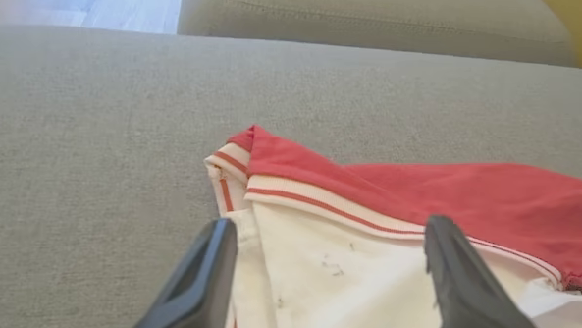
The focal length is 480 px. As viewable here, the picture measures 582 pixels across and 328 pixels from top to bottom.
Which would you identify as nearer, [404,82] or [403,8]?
[404,82]

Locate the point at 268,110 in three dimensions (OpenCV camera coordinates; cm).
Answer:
(-1.5, -3.6, 33.5)

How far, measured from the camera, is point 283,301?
0.20m

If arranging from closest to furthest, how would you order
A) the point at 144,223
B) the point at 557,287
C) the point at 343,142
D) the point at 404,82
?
the point at 557,287
the point at 144,223
the point at 343,142
the point at 404,82

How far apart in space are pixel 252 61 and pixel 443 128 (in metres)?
0.16

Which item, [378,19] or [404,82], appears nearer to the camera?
[404,82]

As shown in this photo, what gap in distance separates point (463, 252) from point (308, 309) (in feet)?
0.38

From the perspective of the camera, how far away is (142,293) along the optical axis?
8.45 inches

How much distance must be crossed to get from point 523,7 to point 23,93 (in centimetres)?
66.2

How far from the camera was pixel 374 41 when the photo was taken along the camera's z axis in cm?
62.2

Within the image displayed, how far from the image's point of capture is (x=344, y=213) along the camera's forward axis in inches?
9.28

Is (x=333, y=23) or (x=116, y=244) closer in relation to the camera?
(x=116, y=244)

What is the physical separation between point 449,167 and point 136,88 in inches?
8.45

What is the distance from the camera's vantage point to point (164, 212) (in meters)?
0.25

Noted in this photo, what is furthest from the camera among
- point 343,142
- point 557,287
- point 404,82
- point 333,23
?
point 333,23

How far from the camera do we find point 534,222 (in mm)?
245

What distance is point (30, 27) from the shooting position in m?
0.42

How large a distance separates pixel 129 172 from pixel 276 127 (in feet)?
0.32

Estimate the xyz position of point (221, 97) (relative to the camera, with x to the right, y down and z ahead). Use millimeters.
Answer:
(-48, -46, 342)

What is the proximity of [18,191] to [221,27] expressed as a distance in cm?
40.2

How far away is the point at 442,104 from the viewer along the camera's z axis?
37.1cm

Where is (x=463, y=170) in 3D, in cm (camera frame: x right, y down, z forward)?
(10.0, 0.4, 27.1)

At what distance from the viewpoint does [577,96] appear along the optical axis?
1.375 ft
